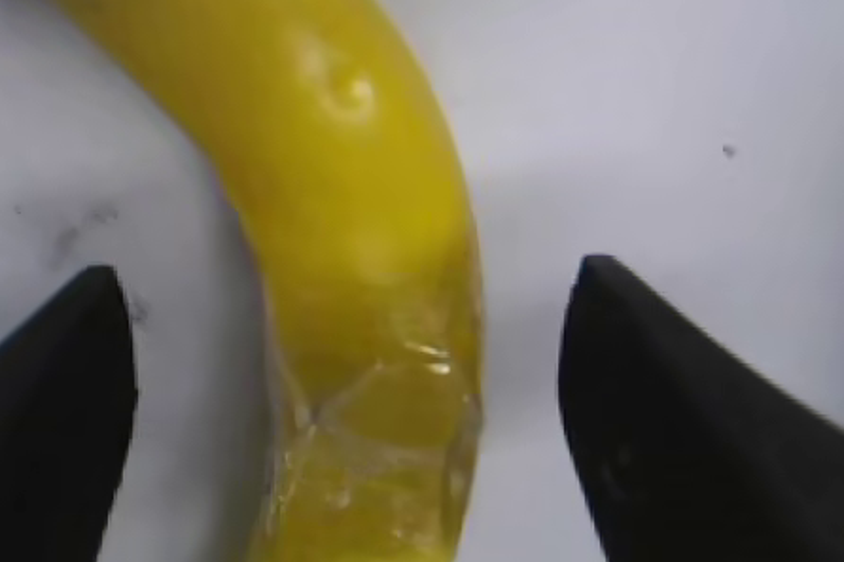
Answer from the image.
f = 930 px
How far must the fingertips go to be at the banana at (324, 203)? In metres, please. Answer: 0.025
